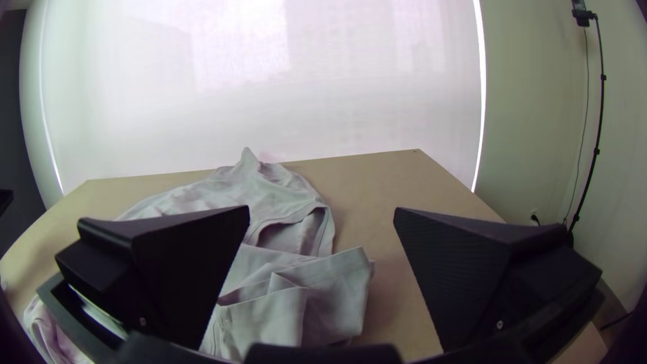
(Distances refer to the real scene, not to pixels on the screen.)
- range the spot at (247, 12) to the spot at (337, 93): 313 millimetres
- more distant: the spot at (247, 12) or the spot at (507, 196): The spot at (507, 196)
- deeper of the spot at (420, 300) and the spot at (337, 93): The spot at (337, 93)
